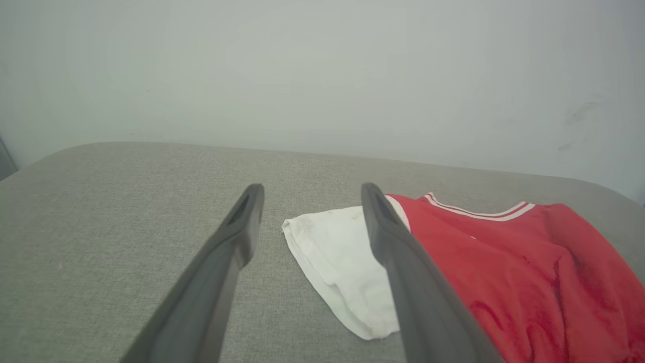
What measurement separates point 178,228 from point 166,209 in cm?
3.6

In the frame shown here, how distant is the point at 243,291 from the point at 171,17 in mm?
517

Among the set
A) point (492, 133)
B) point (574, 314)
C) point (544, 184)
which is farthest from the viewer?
point (492, 133)

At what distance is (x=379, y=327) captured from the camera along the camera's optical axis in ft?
0.593

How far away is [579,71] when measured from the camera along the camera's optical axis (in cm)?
54.1

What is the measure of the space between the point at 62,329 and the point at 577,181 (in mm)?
814

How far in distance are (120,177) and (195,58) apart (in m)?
0.300

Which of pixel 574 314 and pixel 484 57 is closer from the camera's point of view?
pixel 574 314

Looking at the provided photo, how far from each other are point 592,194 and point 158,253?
0.712m

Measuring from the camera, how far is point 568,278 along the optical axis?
0.209m

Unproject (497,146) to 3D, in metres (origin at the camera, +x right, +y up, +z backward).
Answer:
(0.462, 0.073, -0.630)

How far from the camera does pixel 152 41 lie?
1.539 ft

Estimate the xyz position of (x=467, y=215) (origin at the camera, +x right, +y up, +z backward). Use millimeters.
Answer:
(188, -52, -309)

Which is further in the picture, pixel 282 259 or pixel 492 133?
pixel 492 133

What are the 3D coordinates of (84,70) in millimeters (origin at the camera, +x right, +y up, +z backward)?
(-492, 217, -486)

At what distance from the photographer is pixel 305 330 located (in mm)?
176

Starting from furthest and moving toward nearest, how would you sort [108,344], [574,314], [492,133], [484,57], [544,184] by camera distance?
[492,133] → [484,57] → [544,184] → [574,314] → [108,344]

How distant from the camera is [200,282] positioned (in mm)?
61

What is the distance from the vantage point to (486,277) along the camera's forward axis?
213 millimetres

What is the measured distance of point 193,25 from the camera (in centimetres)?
46.0

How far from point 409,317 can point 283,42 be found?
52.6cm

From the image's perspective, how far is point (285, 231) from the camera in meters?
0.246

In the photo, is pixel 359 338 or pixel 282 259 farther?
pixel 282 259
